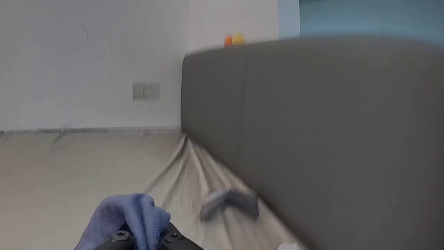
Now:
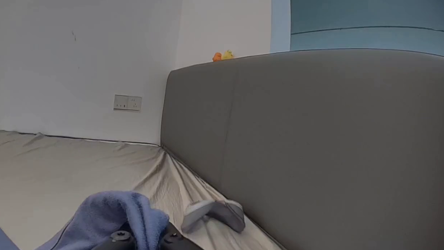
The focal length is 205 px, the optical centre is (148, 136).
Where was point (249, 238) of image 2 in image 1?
[263, 224]
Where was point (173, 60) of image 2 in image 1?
[185, 42]
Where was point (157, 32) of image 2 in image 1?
[167, 18]
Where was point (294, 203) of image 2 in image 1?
[304, 192]
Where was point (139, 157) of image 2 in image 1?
[162, 145]
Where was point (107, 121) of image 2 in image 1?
[127, 110]
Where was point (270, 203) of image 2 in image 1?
[282, 190]
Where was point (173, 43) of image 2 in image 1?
[185, 26]
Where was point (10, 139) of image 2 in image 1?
[36, 139]
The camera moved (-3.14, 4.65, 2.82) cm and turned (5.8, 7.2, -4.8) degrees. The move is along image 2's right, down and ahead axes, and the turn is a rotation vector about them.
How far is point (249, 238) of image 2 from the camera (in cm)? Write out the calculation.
In image 1: (263, 224)
Lens distortion: too large to triangulate
Depth by eye ≈ 45.7 cm
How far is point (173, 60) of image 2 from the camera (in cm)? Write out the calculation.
In image 1: (185, 42)
Lens distortion: too large to triangulate
Depth by eye ≈ 131.4 cm
